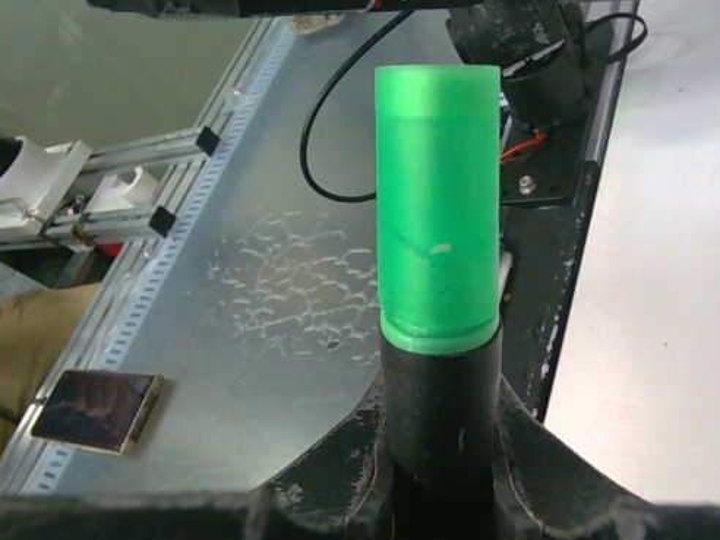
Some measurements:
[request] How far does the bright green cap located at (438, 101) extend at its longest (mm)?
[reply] 34 millimeters
